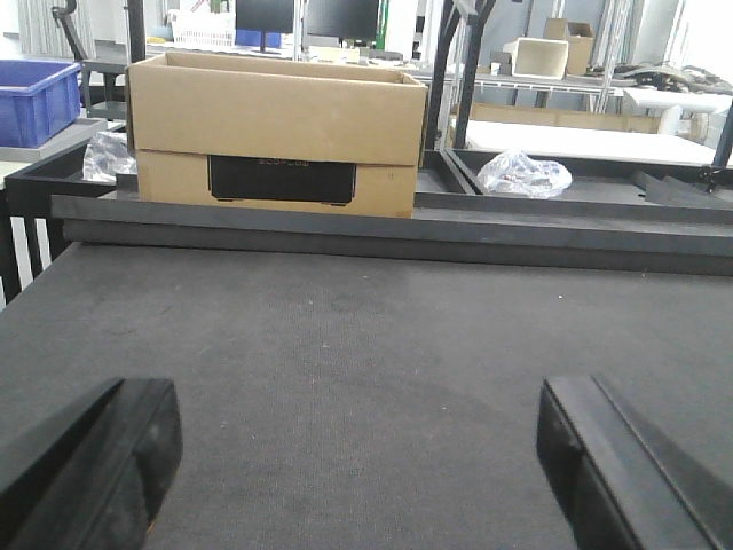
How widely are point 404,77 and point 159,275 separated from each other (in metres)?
0.560

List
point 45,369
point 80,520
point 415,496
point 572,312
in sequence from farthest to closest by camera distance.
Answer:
point 572,312 → point 45,369 → point 415,496 → point 80,520

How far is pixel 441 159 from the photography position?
182.5cm

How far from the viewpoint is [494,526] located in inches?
19.10

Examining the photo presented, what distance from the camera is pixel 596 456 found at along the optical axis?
8.4 cm

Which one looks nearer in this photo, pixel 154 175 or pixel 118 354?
pixel 118 354

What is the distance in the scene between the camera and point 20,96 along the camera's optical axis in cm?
137.4

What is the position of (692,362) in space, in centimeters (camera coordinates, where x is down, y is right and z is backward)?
(14.4, 43.9, -75.2)

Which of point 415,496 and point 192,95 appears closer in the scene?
point 415,496

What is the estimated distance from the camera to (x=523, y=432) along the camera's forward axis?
1.959ft

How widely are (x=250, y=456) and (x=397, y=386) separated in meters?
0.191

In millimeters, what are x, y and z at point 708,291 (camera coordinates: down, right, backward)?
(65, 586, -958)

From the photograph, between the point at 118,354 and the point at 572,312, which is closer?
the point at 118,354

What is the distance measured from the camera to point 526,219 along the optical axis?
119.7cm

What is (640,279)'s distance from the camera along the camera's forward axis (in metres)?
0.980

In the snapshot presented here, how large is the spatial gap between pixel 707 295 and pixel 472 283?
1.283 feet

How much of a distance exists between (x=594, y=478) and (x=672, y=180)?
2110 mm

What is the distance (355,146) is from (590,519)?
85.9 cm

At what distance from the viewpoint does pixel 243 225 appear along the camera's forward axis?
92.2 cm

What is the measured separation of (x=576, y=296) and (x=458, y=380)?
335mm

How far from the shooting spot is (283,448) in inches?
21.49

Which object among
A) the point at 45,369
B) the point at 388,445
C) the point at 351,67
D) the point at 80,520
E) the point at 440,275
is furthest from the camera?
the point at 351,67

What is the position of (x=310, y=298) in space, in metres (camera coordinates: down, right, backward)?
(0.067, -0.066, -0.820)
